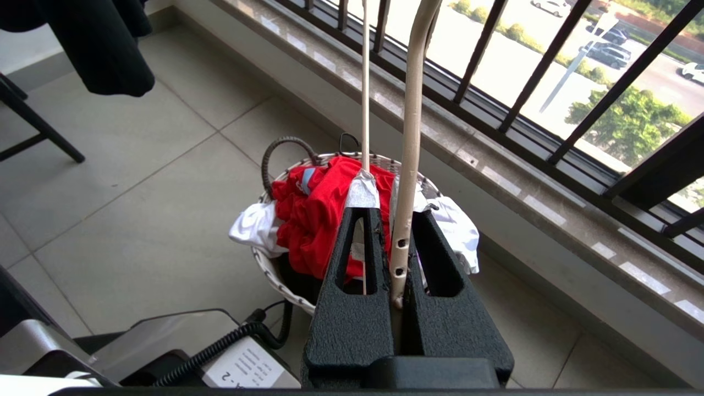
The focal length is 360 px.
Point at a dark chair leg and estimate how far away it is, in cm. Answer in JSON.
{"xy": [35, 121], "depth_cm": 92.8}
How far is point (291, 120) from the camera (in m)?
1.21
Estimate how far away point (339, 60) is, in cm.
96.9
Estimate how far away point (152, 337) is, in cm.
61.5
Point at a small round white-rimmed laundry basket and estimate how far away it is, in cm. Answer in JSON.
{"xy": [287, 293], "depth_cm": 58.3}
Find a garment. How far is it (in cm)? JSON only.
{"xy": [96, 25], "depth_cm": 48.0}
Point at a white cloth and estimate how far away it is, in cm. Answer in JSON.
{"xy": [255, 227], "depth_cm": 63.4}
